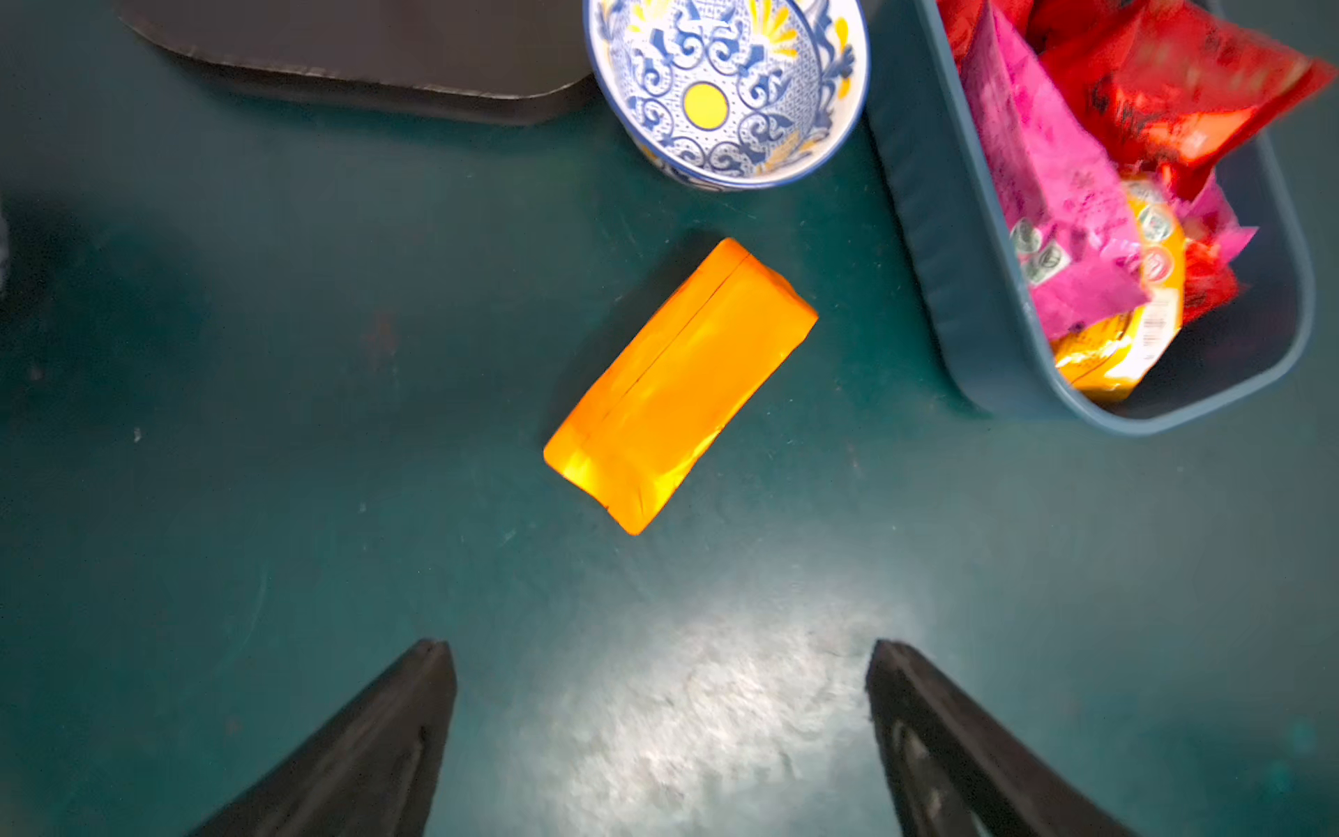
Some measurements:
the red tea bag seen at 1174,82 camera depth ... 19.3 cm
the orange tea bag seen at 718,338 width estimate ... 5.3 cm
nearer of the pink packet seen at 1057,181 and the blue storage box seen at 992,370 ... the pink packet
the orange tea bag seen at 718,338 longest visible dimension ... 12.5 cm
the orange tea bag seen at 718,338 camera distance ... 20.4 cm
